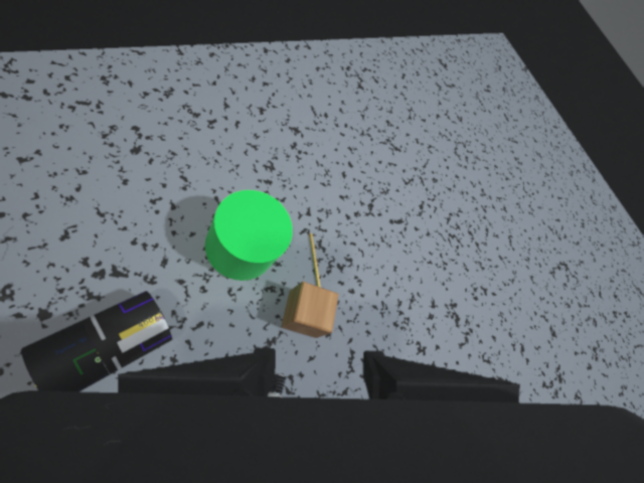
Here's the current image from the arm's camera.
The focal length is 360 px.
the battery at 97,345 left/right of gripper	left
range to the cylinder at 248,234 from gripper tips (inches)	5
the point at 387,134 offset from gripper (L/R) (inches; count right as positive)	3
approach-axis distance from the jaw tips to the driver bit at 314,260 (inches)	6
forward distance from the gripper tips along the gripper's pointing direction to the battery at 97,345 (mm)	47
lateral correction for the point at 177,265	left
